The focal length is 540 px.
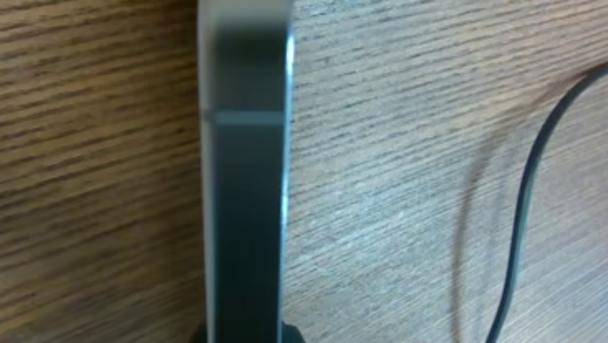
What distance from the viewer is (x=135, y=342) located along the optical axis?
13.2cm

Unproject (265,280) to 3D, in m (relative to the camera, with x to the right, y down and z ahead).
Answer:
(-0.004, 0.011, 0.053)

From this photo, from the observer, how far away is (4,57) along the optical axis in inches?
3.47

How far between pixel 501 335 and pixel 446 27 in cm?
18.2

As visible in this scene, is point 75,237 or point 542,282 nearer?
point 75,237

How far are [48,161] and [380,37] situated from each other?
8.8 cm

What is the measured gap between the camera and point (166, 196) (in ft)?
0.395

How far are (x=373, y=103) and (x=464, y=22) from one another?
0.039m

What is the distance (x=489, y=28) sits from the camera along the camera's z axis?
170mm

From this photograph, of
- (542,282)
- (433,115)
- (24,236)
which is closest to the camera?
(24,236)

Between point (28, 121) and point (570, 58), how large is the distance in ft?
0.627

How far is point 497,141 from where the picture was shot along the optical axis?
20.1 cm

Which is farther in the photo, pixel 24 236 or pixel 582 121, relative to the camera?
pixel 582 121

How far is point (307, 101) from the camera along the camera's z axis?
0.136m

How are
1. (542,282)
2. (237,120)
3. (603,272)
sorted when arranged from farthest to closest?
(603,272) → (542,282) → (237,120)

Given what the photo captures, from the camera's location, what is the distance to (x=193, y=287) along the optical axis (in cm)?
13.7

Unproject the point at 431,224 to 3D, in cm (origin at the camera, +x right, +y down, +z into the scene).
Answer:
(4.5, 1.9, 19.6)

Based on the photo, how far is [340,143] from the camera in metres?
0.149

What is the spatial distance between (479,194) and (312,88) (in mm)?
101

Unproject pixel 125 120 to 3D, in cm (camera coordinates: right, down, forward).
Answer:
(-3.7, -1.1, 10.7)

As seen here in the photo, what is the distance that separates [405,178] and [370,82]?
4.1cm

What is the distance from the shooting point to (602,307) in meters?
0.364

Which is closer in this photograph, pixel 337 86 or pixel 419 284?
pixel 337 86
